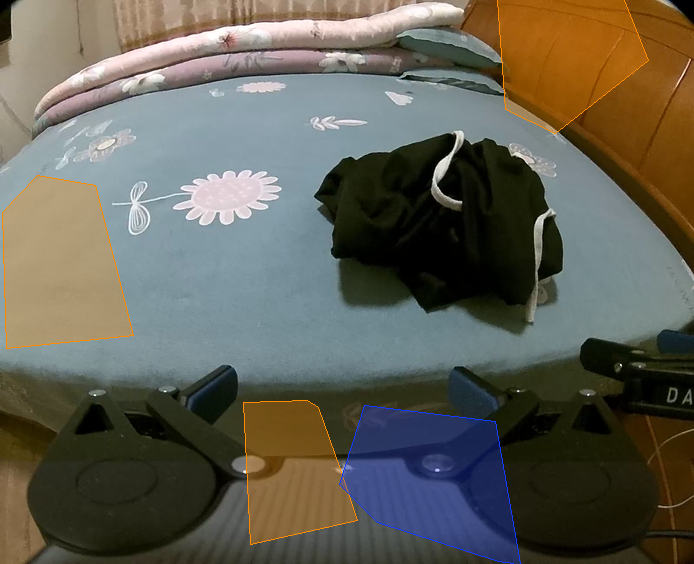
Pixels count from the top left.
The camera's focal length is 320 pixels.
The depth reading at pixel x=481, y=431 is 7.1 centimeters.
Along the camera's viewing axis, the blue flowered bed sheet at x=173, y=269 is 30.5 centimeters out.
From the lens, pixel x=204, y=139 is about 51.9 centimeters away.
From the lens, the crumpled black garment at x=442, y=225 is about 26.1 centimeters away.
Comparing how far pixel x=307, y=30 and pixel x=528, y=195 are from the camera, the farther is pixel x=307, y=30.
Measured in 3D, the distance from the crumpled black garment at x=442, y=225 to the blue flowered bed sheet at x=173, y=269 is 26.7 centimeters.
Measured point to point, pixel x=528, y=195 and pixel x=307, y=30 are 104.3 centimeters apart.
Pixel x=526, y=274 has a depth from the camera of 25.4 centimeters.
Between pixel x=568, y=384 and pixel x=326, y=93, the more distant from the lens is pixel x=326, y=93.
